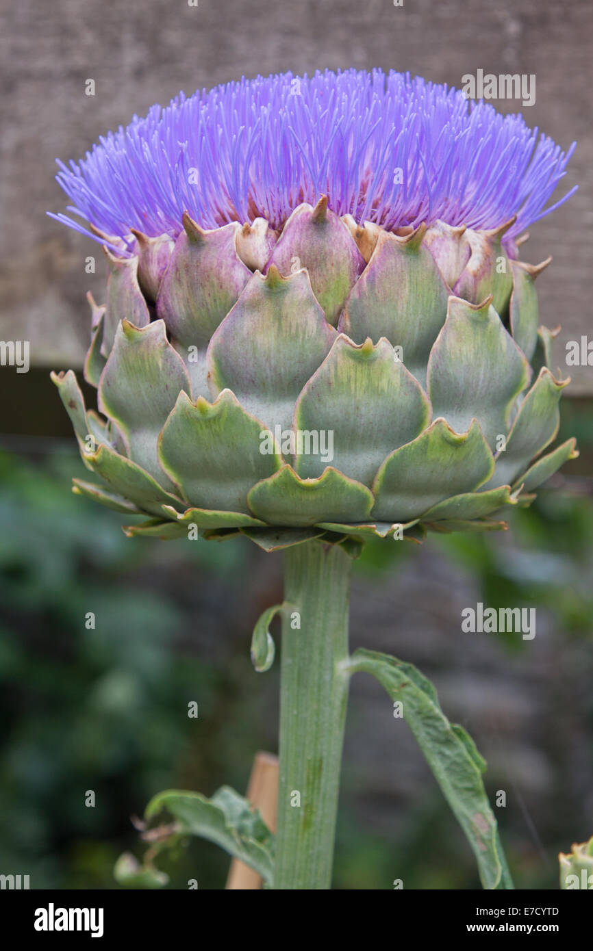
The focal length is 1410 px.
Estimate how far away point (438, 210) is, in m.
0.348
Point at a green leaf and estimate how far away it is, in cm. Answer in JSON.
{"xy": [444, 757], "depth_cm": 35.2}
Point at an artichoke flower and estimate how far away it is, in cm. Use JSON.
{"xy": [321, 378], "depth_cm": 32.7}
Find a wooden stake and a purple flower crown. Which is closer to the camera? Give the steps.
Wooden stake: at (268, 809), depth ≈ 40.8 cm
Purple flower crown: at (315, 157), depth ≈ 33.6 cm
Depths: 33.6 < 40.8
Closer: purple flower crown
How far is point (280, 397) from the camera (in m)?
0.334
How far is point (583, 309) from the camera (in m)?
0.420
